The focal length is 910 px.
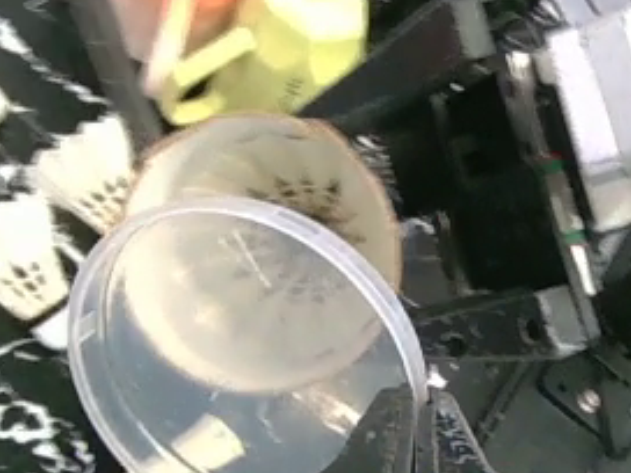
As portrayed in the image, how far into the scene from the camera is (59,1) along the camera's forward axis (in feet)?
2.086

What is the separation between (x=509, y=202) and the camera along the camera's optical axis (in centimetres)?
29.1

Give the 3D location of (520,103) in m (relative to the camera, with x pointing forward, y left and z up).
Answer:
(0.285, -0.066, 0.042)

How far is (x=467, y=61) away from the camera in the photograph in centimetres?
27.3

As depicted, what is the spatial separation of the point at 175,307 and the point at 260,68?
0.380m

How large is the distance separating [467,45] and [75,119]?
0.378m

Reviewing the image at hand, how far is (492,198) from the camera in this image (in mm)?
301

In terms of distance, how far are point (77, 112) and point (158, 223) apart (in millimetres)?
460

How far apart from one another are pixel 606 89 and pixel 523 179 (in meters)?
0.061

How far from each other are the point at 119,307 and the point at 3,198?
413 millimetres

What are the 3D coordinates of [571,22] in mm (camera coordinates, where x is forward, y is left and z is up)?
(816, -235, 196)

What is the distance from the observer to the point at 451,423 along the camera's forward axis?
12.0 cm

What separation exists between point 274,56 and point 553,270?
0.289 meters

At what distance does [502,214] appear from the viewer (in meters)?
0.297

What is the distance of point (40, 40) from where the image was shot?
0.616 metres

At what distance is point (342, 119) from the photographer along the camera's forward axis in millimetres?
307

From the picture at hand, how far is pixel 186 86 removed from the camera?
54.0 cm

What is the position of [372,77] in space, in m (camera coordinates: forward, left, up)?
(0.300, -0.019, 0.052)
